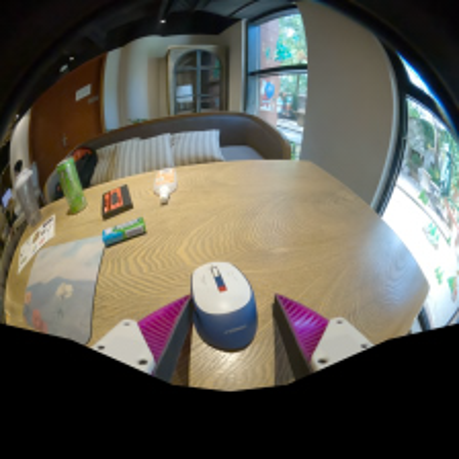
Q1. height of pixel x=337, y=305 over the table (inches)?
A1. It's 0.0 inches up.

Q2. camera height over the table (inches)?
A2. It's 7.8 inches up.

